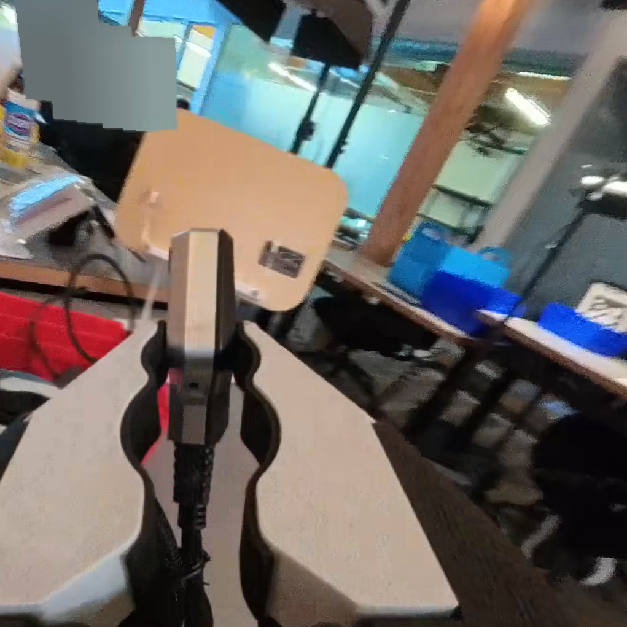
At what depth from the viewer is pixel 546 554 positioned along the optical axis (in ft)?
7.42

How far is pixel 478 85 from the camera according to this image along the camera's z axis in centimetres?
317.7

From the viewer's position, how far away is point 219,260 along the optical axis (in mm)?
125

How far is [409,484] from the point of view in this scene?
8.5 centimetres

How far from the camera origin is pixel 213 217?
804 mm

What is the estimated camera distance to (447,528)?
7.7cm

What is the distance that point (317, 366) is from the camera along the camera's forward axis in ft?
10.15

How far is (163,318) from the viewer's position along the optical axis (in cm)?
98.9

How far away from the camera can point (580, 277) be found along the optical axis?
13.155 feet
